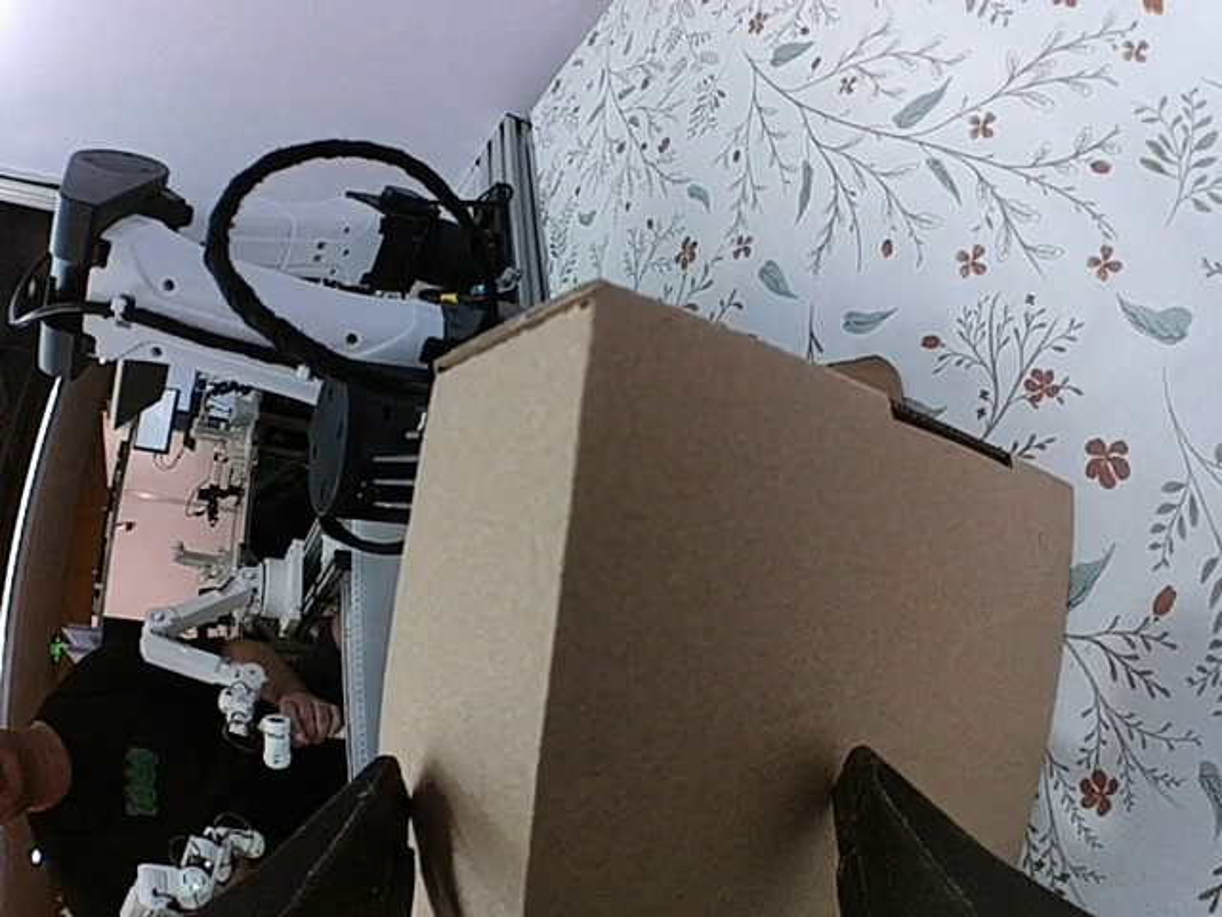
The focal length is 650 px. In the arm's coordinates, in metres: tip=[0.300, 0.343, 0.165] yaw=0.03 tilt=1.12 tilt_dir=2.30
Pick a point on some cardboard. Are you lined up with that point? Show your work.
Cardboard: at (701, 572)
Where the gripper would land, going straight down: (621, 791)
Error right in the image ≈ 0.022 m
Error up in the image ≈ 0.032 m
Image right, in the arm's axes = (cos(yaw), sin(yaw)) = (cos(0.03), sin(0.03)) = (1.000, 0.030)
Image up, in the arm's axes = (-sin(yaw), cos(yaw)) = (-0.030, 1.000)
Move = error right × image right + error up × image up = 0.022 × (1.000, 0.030) + 0.032 × (-0.030, 1.000) = (0.021, 0.033) m
Goal = tip + move = (0.300, 0.343) + (0.021, 0.033) = (0.321, 0.376) m
Length of the move = √(0.021² + 0.033²) = 0.039 m
Lined up (within 0.02 m)? 0.039 ≥ 0.02, so no
